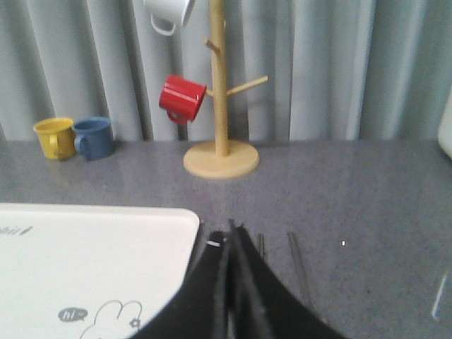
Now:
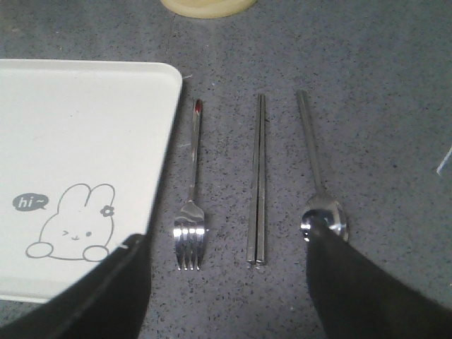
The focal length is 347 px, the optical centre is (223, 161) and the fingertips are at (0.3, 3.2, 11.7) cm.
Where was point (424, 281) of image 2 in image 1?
out of view
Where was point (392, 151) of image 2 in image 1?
[365, 279]
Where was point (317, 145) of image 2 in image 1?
[305, 273]
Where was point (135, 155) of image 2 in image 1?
[159, 279]
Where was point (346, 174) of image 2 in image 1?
[329, 297]
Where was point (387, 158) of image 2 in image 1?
[361, 285]
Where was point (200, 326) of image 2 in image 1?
out of view
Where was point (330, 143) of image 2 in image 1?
[315, 273]
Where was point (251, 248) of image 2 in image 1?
out of view
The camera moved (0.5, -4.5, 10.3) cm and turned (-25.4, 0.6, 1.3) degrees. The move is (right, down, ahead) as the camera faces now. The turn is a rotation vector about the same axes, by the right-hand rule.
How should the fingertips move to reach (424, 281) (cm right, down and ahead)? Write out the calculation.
Same point in image 1: out of view, so can't triangulate
Depth by eye ≈ 25.3 cm
Right of the camera ≈ 14.5 cm
Down from the camera ≈ 8.7 cm
Offset = (right, down, depth) − fingertips = (14.5, 8.7, 25.3) − (0.3, 3.2, 11.7) = (14.2, 5.5, 13.6) cm
If I closed now, would that point be between the fingertips? no
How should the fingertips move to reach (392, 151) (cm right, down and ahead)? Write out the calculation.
Same point in image 1: (365, 279)
Lens distortion: small
With the camera's turn undone = (365, 279) rotated by (25.4, -0.6, -1.3) degrees = (355, 118)
Parallax in x = 355 − 392 = -37 px
Pixels from centre = 355 − 223 = 132 px
Depth = (focal length × move right − pixels from centre × move ahead) / parallax = (347 × 0.5 − 132 × 10.3) / (-37) = (173.5 − 1359.6) / (-37) = -1186.1 / (-37) = 32.1 cm
Right of the camera ≈ 15.5 cm
Down from the camera ≈ -0.9 cm
Offset = (right, down, depth) − fingertips = (15.5, -0.9, 32.1) − (0.3, 3.2, 11.7) = (15.2, -4.1, 20.4) cm
If I closed now, would that point be between the fingertips? no
